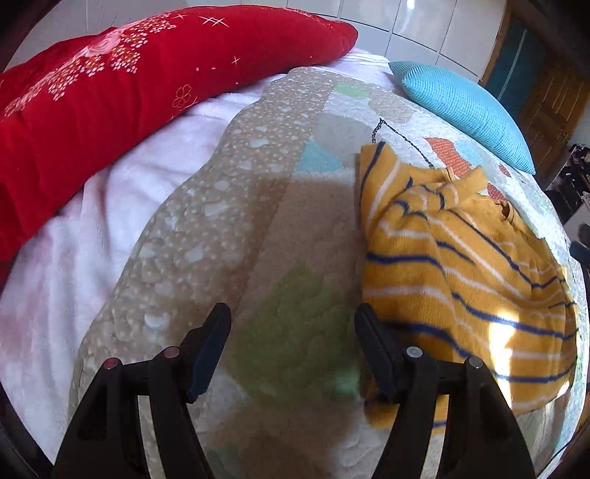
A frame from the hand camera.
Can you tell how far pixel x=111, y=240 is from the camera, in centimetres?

about 14.6 cm

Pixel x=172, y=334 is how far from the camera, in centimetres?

about 11.6 cm

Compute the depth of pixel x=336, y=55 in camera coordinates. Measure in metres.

about 0.499 m

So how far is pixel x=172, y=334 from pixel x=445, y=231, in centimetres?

about 20.5 cm

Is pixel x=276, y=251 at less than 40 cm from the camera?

yes

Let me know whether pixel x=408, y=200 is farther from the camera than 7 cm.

yes

